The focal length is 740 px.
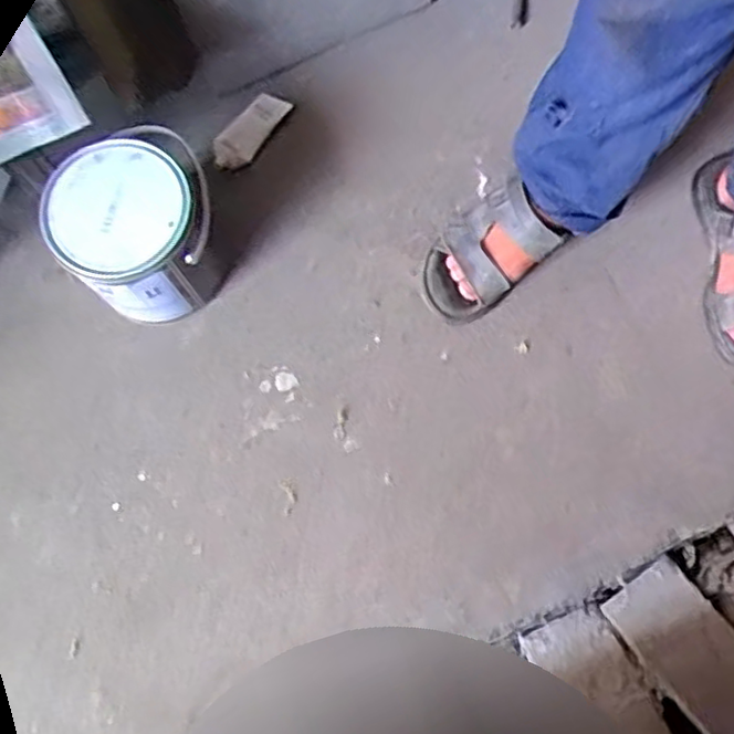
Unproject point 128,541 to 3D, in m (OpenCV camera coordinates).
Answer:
(-0.269, 0.197, 0.840)

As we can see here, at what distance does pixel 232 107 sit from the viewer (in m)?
0.944

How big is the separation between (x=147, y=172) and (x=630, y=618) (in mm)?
722

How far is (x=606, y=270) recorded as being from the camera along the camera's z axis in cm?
89.7

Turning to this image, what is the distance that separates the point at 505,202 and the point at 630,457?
32.2cm

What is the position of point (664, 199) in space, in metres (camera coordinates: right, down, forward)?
(0.363, -0.204, 0.906)

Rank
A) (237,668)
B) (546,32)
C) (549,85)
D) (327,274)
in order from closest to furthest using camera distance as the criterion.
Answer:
(549,85) < (237,668) < (327,274) < (546,32)

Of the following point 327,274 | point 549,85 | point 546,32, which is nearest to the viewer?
point 549,85

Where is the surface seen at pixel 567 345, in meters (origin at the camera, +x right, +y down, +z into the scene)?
(0.237, -0.025, 0.878)

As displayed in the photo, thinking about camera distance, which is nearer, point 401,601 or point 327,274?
point 401,601

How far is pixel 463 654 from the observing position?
546 millimetres

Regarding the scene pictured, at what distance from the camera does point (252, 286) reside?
0.894m

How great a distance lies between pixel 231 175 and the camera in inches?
36.14

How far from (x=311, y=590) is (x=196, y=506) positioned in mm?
161

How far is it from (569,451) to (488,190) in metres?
0.323

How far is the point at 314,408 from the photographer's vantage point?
0.870 meters

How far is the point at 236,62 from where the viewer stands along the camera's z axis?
0.902m

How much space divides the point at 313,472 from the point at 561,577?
0.965 feet

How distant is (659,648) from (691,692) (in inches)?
2.22

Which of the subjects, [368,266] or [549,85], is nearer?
[549,85]

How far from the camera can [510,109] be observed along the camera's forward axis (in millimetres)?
1057

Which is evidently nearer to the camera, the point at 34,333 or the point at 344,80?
the point at 34,333

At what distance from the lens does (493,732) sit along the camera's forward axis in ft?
1.696
